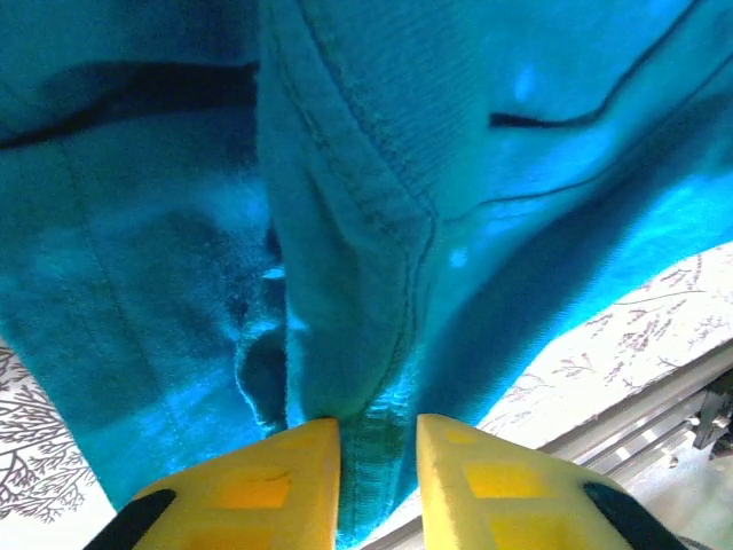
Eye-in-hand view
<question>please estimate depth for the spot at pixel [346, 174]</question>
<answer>Approximately 7.5cm.</answer>
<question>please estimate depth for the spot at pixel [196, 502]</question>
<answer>Approximately 6.1cm.</answer>
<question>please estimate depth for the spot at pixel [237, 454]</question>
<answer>Approximately 7.4cm.</answer>
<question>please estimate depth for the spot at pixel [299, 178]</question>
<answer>Approximately 7.9cm.</answer>
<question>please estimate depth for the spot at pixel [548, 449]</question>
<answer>Approximately 24.3cm.</answer>
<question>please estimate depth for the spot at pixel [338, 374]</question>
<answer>Approximately 9.1cm.</answer>
